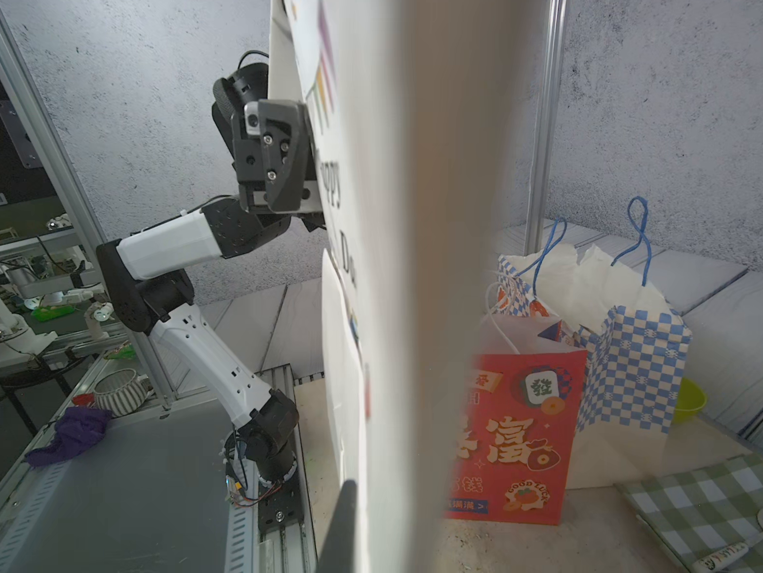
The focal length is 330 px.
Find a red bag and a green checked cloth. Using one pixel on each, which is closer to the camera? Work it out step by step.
Red bag: at (524, 394), depth ~ 39.0 cm
Green checked cloth: at (700, 506), depth ~ 43.4 cm
Depths: 39.0 < 43.4
Closer: red bag
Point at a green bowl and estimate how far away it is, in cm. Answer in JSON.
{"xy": [690, 403], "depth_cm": 54.8}
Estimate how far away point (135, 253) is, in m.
0.40
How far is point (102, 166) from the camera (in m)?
0.57
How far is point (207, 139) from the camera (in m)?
0.59
